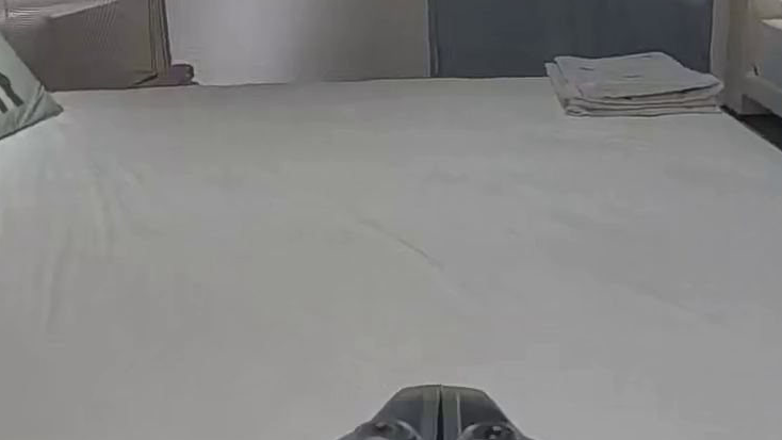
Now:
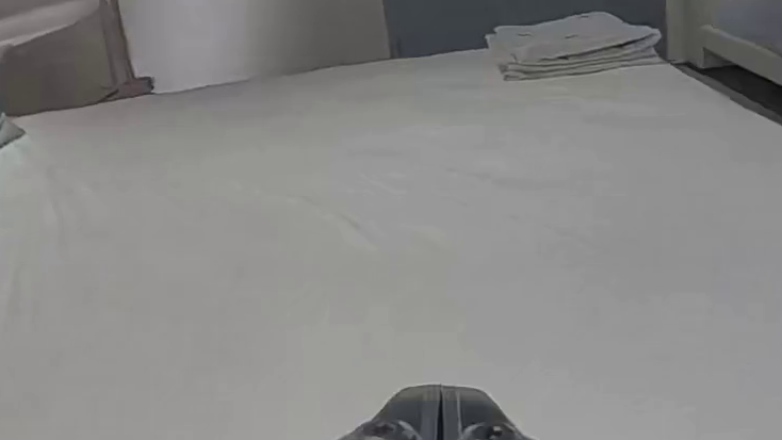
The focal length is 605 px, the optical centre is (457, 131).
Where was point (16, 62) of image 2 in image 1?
[56, 34]
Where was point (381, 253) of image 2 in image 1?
[455, 288]
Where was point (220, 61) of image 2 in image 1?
[262, 58]
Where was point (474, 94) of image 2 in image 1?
[535, 125]
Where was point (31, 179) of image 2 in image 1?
[71, 160]
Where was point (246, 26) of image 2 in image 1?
[290, 22]
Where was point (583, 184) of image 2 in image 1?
[655, 235]
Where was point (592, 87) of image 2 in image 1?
[655, 131]
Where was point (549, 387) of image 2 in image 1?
out of view
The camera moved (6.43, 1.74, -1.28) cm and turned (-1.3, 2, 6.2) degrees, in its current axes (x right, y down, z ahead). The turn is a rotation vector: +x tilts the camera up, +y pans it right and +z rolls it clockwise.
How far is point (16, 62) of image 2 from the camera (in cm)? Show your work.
In image 1: (56, 34)
Lens distortion: too large to triangulate
Estimated depth ~ 190.9 cm
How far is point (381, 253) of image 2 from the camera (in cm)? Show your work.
In image 1: (455, 288)
Lens distortion: small
With the camera's turn undone = (455, 288) rotated by (1.3, -2, -6.2) degrees = (450, 274)
Shift in x = 450 - 381 = 69 px
Pixels from centre = 450 - 457 = -7 px
Depth = (focal length * move right - pixels from centre * move ahead) / shift = (605 * 6.43 - (-7) * (-1.28)) / 69 = (3890.15 - 8.96) / 69 = 3881.19 / 69 = 56.2 cm
